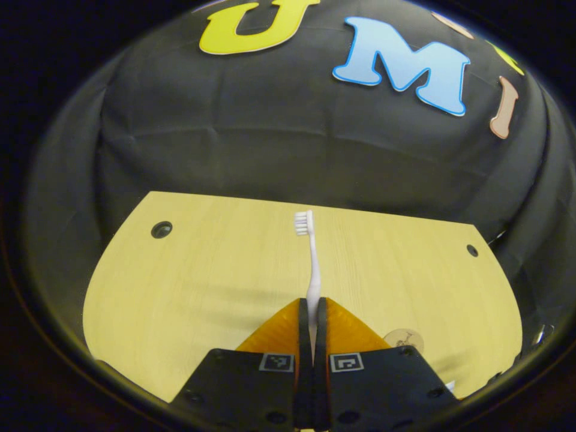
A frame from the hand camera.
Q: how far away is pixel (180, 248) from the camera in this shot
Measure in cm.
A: 36.7 centimeters
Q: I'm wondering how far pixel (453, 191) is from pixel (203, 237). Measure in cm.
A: 83.7 centimeters
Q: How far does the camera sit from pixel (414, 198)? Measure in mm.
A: 551 millimeters
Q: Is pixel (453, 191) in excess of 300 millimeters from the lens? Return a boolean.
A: true
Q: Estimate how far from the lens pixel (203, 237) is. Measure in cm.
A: 40.0 centimeters
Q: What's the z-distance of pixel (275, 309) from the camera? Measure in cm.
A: 28.7 centimeters
